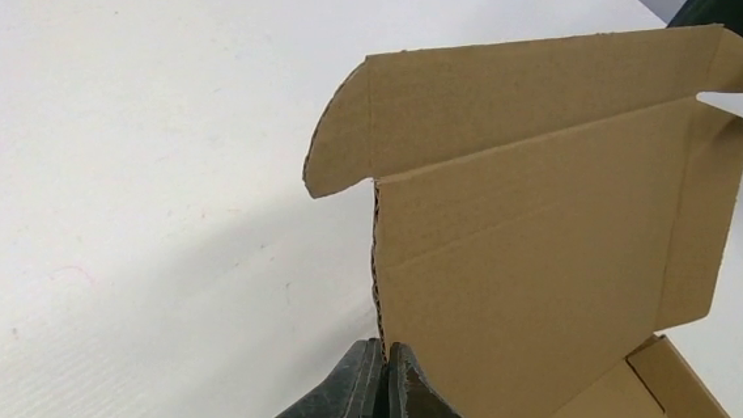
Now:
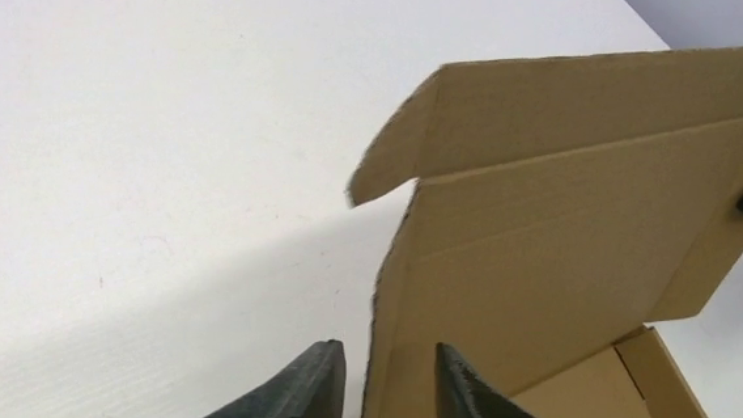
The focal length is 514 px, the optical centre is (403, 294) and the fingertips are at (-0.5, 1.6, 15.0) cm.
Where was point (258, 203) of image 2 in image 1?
[179, 204]
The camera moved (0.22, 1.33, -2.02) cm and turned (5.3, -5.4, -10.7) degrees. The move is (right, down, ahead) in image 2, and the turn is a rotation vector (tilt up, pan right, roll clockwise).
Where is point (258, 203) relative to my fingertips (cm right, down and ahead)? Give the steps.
In image 1: (179, 204)
Lens distortion: small
Without the rotation = (179, 204) rotated by (-5.3, 5.4, 10.7) degrees = (252, 221)
Disparity in y = 221 − 203 = 18 px
Pixels from centre = 221 − 294 = -73 px
Depth = (focal length × move down − pixels from centre × move ahead) ÷ disparity = (514 × 1.33 − (-73) × (-2.02)) ÷ 18 = (683.62 − 147.46) ÷ 18 = 536.16 ÷ 18 = 29.8 cm
Right of the camera = (x − centre x) × depth ÷ focal length = (258 − 403) × 29.8 ÷ 514 = -8.4 cm
Down from the camera = (y − centre y) × depth ÷ focal length = (203 − 294) × 29.8 ÷ 514 = -5.3 cm
From the fingertips = (right, down, depth) − fingertips = (-8.4, -5.3, 29.8) − (-0.5, 1.6, 15.0) = (-7.9, -6.9, 14.8) cm
Between the fingers? no
